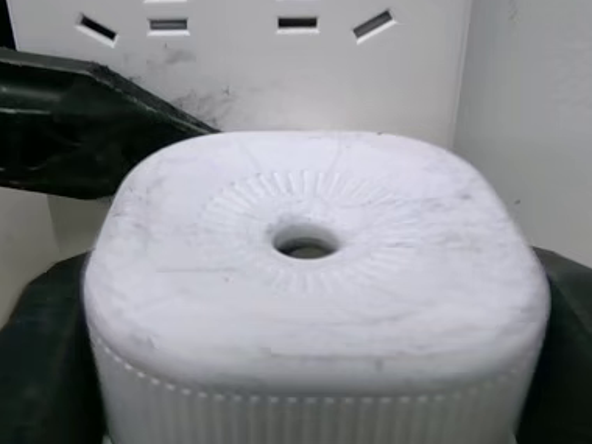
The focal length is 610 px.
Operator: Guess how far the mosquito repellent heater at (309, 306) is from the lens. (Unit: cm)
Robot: 6.8
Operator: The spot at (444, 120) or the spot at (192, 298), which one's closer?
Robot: spot at (192, 298)
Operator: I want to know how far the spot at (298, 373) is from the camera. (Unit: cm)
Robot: 6.2
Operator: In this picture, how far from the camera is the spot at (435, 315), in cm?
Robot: 6.8
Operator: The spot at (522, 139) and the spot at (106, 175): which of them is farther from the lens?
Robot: spot at (522, 139)
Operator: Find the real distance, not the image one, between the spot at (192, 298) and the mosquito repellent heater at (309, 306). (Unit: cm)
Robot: 1.3
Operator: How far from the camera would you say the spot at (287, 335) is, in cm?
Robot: 6.4
